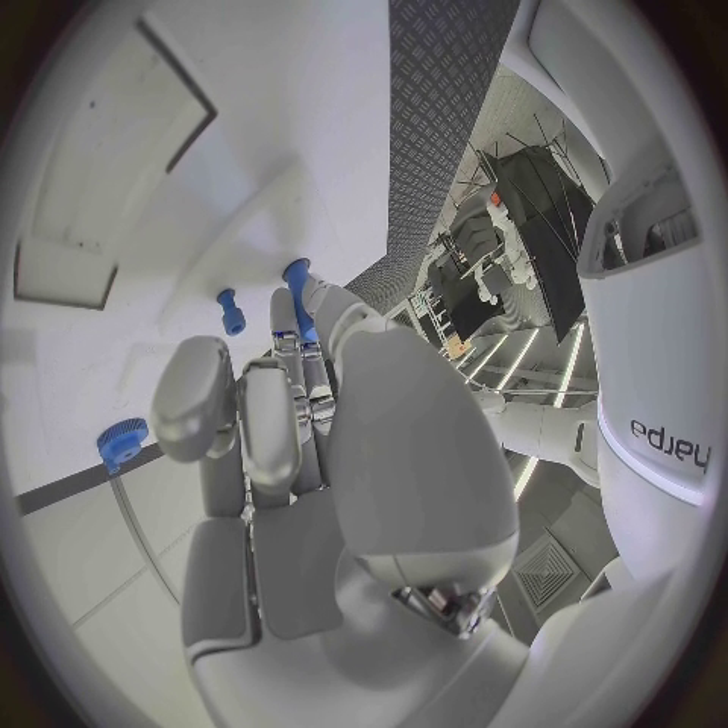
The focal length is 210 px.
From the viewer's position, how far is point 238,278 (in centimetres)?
10.4

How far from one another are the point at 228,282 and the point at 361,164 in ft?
0.306

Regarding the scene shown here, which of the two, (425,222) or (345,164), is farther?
(425,222)

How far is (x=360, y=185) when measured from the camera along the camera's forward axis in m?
0.109

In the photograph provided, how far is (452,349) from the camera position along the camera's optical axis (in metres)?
3.166

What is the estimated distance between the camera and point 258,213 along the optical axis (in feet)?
0.259

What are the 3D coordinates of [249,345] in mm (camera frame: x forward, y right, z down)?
(188, -108, -14)

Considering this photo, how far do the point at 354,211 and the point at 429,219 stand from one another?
132mm

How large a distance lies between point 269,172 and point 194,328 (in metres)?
0.094

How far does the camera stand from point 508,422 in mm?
361

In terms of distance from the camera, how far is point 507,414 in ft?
1.209

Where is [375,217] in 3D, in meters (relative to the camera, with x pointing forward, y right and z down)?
(0.149, 0.014, -0.094)

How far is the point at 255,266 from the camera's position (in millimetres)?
106

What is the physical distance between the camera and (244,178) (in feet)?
0.201

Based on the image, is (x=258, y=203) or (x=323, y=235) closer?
(x=258, y=203)

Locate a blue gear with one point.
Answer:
(122, 440)

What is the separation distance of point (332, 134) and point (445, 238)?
2295 mm

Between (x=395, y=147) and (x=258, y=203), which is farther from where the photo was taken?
(x=395, y=147)
